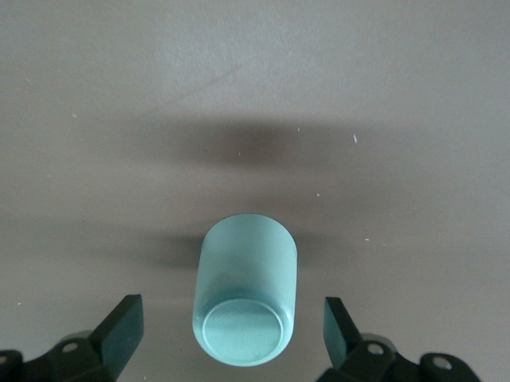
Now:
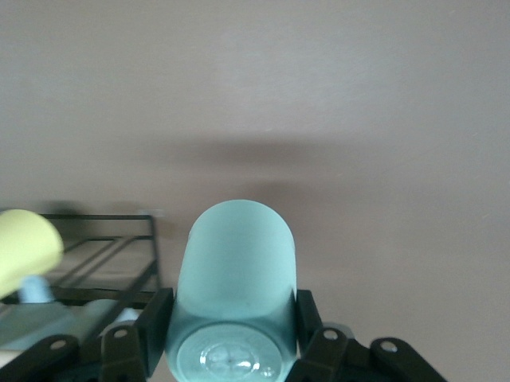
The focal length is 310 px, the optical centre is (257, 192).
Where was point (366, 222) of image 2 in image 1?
[126, 198]
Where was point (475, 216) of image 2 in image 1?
[298, 195]
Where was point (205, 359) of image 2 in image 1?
moved
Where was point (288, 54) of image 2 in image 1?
out of view
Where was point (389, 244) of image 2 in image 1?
[168, 236]
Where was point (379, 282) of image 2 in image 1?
[162, 294]
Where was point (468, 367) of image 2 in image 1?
out of view
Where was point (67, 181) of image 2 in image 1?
out of view
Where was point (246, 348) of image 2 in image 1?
moved
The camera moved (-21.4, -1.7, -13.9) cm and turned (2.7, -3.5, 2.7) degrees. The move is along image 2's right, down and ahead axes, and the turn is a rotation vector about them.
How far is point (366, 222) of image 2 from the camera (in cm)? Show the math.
Same point in image 1: (126, 198)
Lens distortion: small
With the camera's turn undone = (126, 198) rotated by (-2.7, 3.5, -2.7) degrees = (148, 218)
Parallax in x = 148 - 366 = -218 px
Pixels from centre = 148 - 257 = -109 px
Depth = (focal length · move right - pixels from centre · move ahead) / parallax = (310 · (-21.4) - (-109) · (-13.9)) / (-218) = (-6634 - 1515.1) / (-218) = -8149.1 / (-218) = 37.4 cm
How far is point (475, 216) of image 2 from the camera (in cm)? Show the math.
Same point in image 1: (298, 195)
Lens distortion: small
With the camera's turn undone = (298, 195) rotated by (-2.7, 3.5, -2.7) degrees = (318, 207)
Parallax in x = 318 - 475 = -157 px
Pixels from centre = 318 - 257 = 61 px
Depth = (focal length · move right - pixels from centre · move ahead) / parallax = (310 · (-21.4) - 61 · (-13.9)) / (-157) = (-6634 - (-847.9)) / (-157) = -5786.1 / (-157) = 36.9 cm
